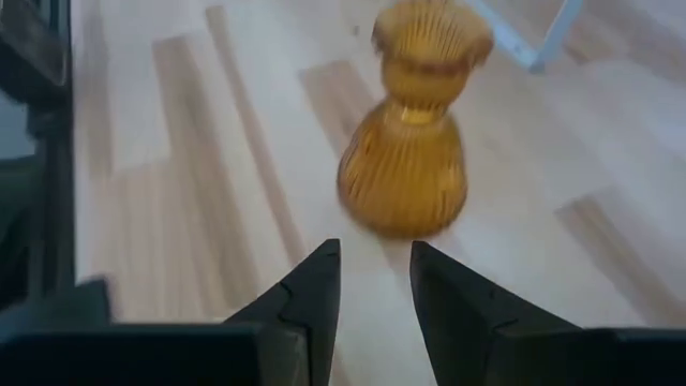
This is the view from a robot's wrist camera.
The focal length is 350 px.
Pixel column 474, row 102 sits 212 mm from the camera.
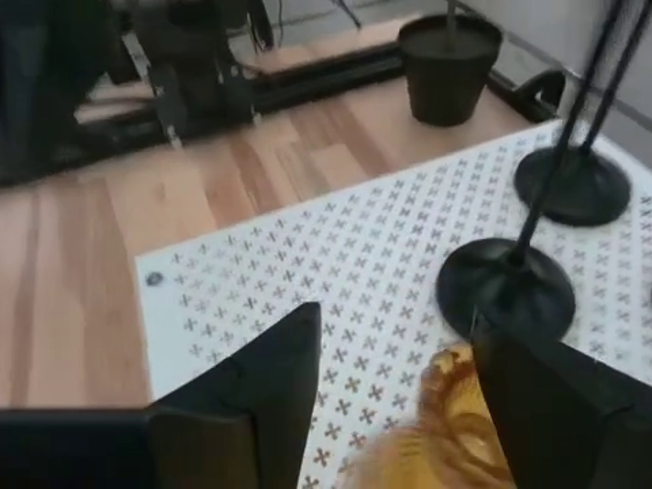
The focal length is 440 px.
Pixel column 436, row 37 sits 519 mm from the camera.
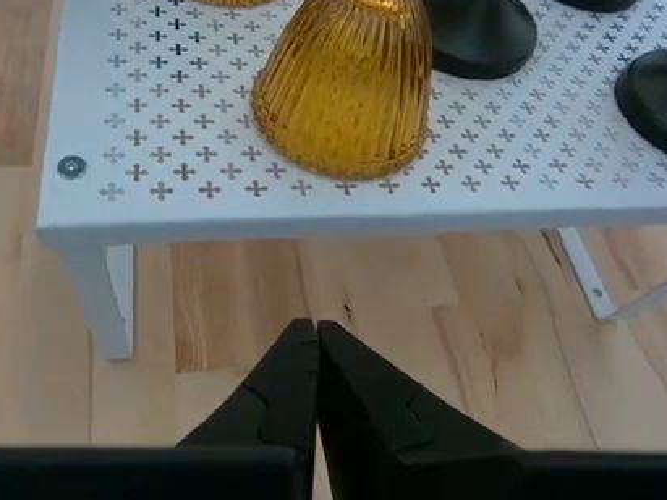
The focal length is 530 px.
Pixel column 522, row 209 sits 202 mm from the camera.
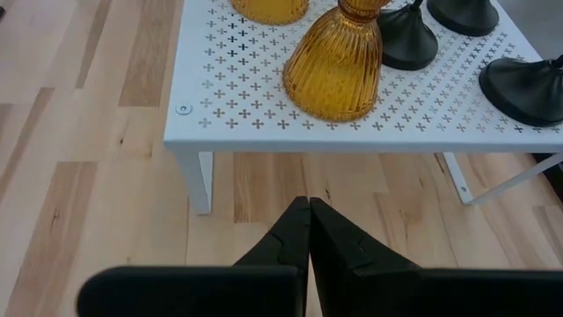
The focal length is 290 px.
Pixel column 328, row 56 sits 168 mm from the camera.
